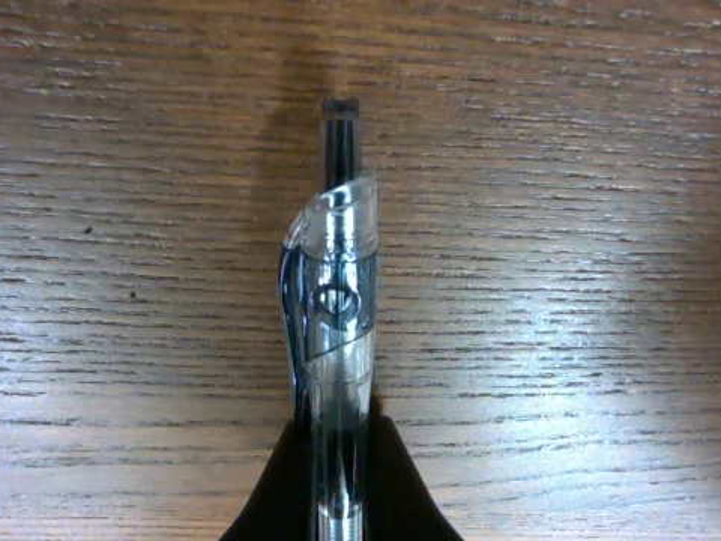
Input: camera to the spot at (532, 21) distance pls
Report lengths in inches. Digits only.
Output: 2.6
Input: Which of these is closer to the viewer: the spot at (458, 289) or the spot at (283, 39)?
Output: spot at (283, 39)
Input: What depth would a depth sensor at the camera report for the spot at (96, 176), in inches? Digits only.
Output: 2.8
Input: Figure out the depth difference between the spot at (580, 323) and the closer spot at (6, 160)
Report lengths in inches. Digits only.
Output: 0.8
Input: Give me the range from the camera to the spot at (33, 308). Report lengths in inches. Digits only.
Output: 3.2
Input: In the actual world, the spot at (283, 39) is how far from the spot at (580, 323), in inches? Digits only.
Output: 2.8
